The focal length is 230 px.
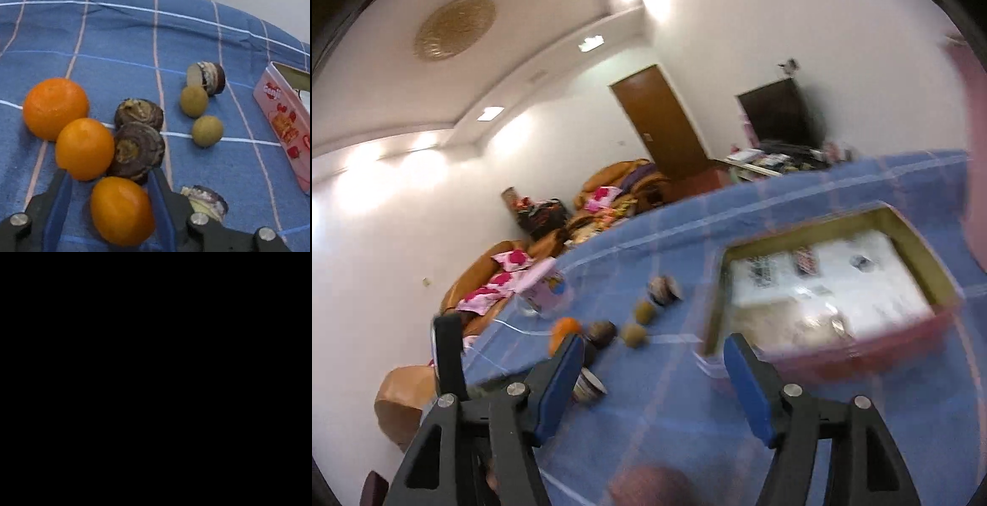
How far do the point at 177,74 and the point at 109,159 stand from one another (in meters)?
0.153

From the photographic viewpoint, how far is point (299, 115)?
0.201 m

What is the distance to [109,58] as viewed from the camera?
0.243 m

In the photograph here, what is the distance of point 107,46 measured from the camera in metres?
0.254

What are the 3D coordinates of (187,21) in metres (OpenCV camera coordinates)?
(0.048, -0.138, 0.288)

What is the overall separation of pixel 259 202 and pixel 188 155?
71 mm

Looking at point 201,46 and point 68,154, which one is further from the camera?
point 201,46

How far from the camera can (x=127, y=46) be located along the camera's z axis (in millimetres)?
262

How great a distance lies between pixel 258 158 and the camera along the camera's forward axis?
20.0cm

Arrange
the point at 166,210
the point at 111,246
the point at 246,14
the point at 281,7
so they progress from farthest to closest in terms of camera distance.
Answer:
1. the point at 281,7
2. the point at 246,14
3. the point at 111,246
4. the point at 166,210

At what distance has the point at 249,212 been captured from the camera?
0.157 meters

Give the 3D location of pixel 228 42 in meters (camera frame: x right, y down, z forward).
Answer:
(0.106, -0.113, 0.298)

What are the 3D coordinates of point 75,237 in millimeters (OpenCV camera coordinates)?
(-42, 63, 115)

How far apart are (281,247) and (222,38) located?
0.931ft

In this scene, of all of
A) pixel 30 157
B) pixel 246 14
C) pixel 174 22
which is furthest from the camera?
pixel 246 14

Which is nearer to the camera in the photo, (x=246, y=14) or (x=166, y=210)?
(x=166, y=210)

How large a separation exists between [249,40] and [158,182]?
28.4 cm

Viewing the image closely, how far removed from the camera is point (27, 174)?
13.1 cm

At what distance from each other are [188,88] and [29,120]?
0.137 m

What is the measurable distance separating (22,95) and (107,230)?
135 mm

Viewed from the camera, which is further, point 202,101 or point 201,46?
point 201,46

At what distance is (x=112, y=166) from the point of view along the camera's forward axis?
0.140 metres

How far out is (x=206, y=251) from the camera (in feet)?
0.223
